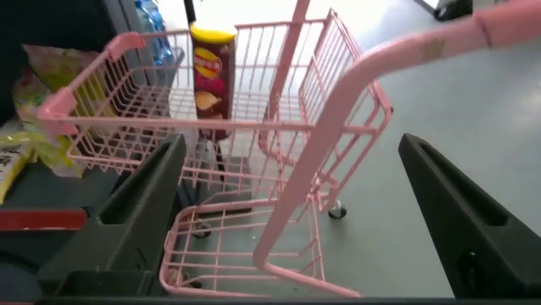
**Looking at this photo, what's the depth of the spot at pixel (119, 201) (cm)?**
~9.0 centimeters.

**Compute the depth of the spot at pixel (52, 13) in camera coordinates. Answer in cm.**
~53.1 centimeters.

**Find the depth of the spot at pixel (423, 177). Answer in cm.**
~10.6 centimeters.

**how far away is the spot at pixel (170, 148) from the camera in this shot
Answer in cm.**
~11.6 centimeters.

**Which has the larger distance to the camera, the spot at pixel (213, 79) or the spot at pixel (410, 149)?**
The spot at pixel (213, 79).

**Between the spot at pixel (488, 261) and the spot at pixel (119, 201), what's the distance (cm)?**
~10.8 centimeters.

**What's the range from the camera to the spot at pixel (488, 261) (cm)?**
~7.3 centimeters.

